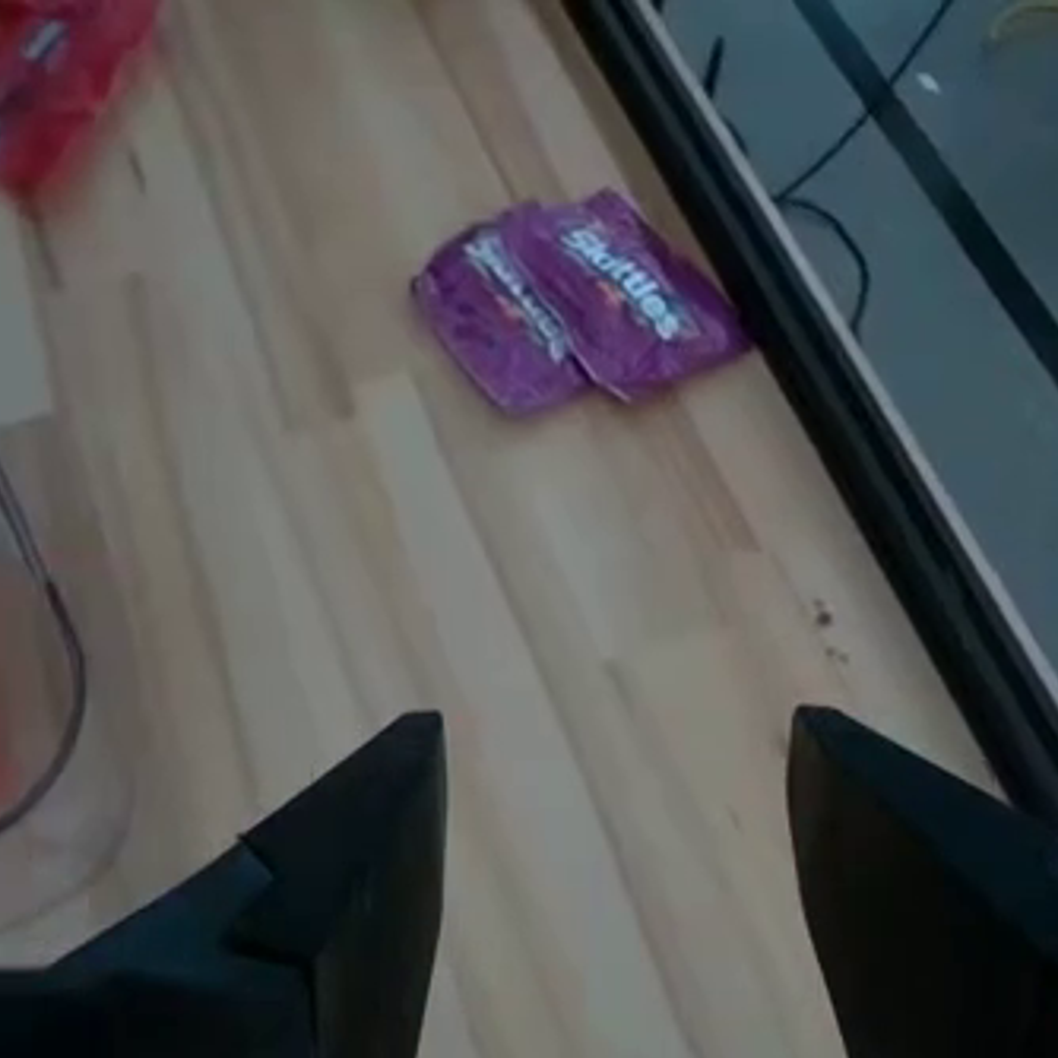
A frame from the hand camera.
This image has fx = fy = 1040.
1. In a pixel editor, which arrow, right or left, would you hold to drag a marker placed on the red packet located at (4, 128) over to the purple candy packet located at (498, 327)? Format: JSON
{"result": "right"}
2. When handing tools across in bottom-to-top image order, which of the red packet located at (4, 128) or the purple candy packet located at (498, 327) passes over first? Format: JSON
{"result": "the purple candy packet"}
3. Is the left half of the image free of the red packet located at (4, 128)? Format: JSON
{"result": "no"}
